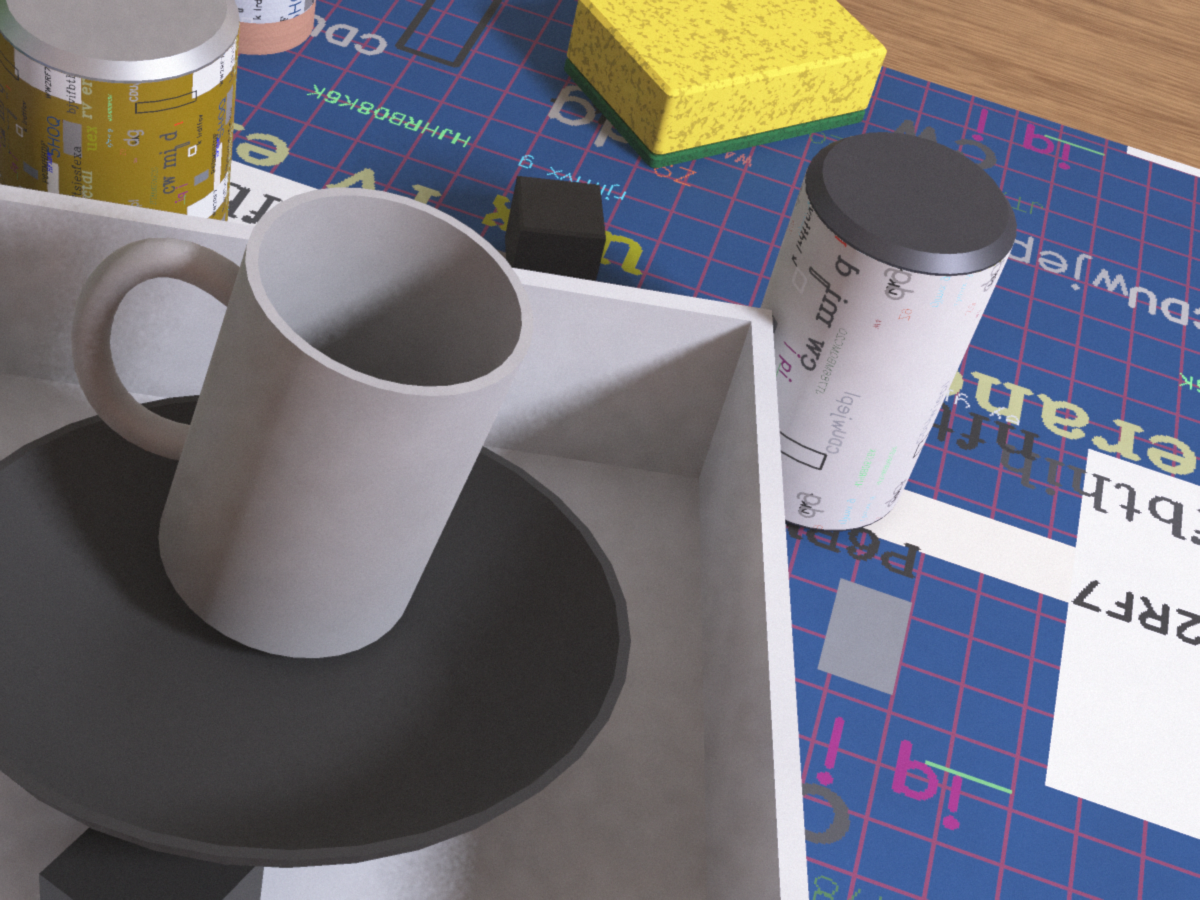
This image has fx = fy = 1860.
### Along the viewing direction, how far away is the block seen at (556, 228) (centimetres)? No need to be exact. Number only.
66

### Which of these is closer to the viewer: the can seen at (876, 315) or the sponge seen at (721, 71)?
can

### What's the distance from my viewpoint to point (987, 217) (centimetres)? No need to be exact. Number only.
56

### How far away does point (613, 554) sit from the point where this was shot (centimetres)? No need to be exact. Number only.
59

